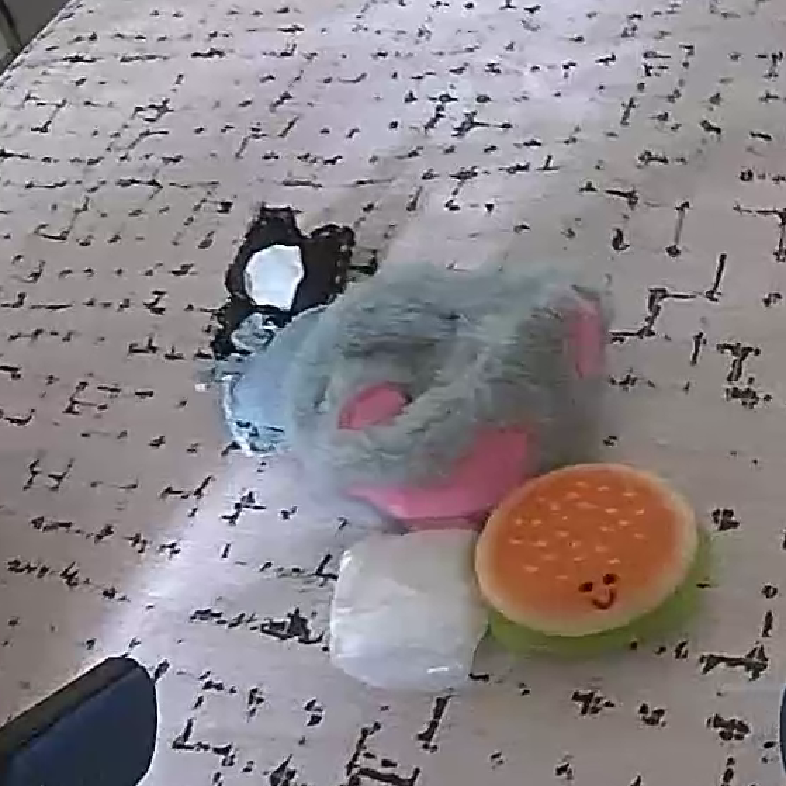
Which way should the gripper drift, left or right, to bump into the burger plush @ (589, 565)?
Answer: right
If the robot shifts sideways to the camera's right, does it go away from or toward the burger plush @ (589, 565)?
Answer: toward
